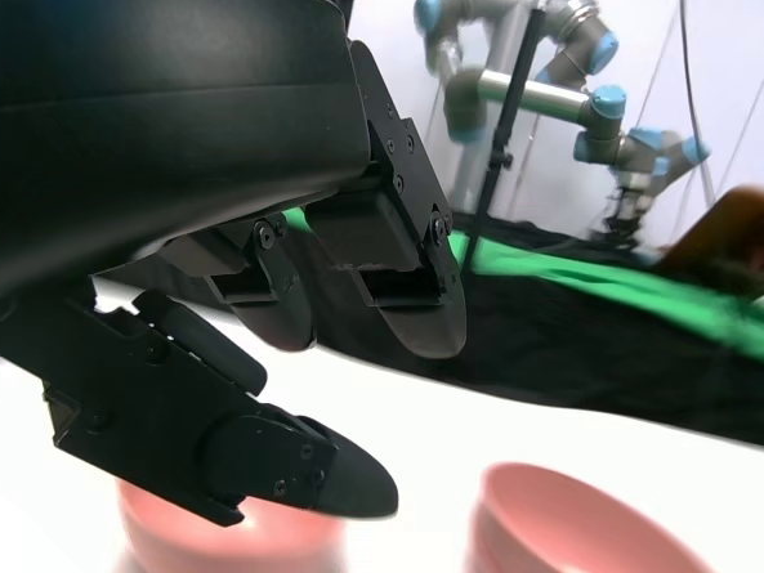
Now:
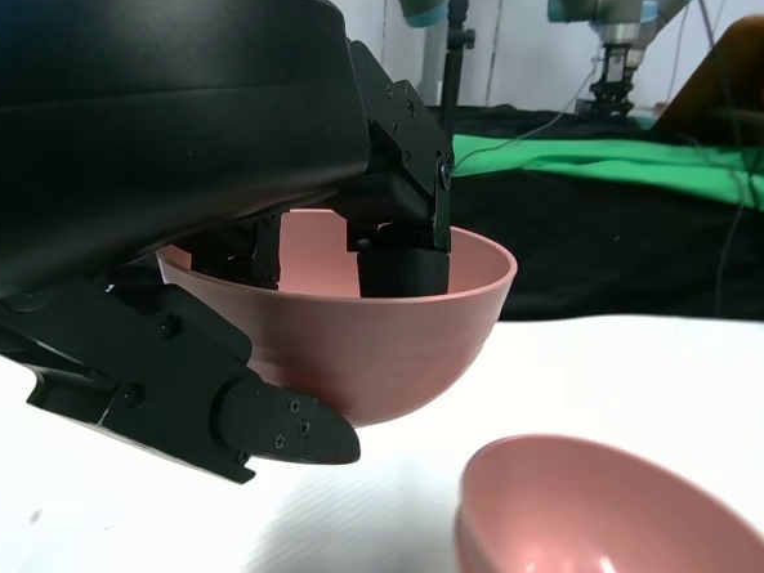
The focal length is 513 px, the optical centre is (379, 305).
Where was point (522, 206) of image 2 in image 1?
[531, 309]
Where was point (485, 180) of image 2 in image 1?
[502, 281]
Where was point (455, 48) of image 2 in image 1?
[493, 167]
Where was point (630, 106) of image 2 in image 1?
[636, 243]
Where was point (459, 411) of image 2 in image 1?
[463, 459]
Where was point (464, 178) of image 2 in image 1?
[485, 276]
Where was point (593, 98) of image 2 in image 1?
[604, 230]
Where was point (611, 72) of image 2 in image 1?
[623, 211]
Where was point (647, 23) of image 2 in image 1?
[658, 176]
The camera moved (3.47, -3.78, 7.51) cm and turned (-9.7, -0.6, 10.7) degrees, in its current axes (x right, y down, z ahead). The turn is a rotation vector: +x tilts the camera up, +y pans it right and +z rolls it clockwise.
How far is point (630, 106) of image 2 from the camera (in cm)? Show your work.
Same point in image 1: (636, 243)
Lens distortion: small
Without the rotation = (636, 243) rotated by (9.7, 0.6, -10.7) degrees = (629, 102)
Shift in y = 102 − 106 = -4 px, too small to triangulate
Estimated depth ≈ 125.8 cm
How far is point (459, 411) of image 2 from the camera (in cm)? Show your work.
Same point in image 1: (463, 459)
Lens distortion: small
Without the rotation = (463, 459) rotated by (9.7, 0.6, -10.7) degrees = (484, 351)
Shift in y = 351 − 411 = -60 px
Pixels from centre = 351 − 305 = 46 px
Depth = (focal length × move down − pixels from centre × move ahead) ÷ shift = (513 × (-3.78) − 46 × 7.51) ÷ (-60) = (-1939.14 − 345.46) ÷ (-60) = -2284.6 ÷ (-60) = 38.1 cm
